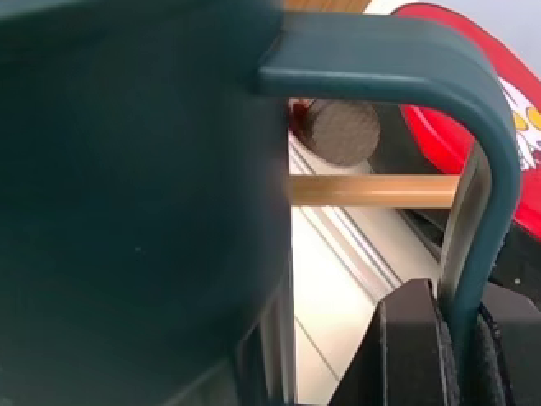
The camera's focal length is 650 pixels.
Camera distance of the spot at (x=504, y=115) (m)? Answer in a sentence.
From where the picture was taken, the spot at (x=504, y=115) is about 0.067 m away.
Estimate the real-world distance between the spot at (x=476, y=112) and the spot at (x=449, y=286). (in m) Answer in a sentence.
As the crow flies, the spot at (x=476, y=112) to the spot at (x=449, y=286) is 0.023 m.
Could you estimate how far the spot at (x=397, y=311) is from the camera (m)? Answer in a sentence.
The estimated depth of the spot at (x=397, y=311) from the camera is 0.079 m.
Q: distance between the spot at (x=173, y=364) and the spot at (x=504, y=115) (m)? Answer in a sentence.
The segment joining the spot at (x=173, y=364) and the spot at (x=504, y=115) has a length of 0.046 m.
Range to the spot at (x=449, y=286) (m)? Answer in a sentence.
The z-distance from the camera to the spot at (x=449, y=286) is 0.078 m.
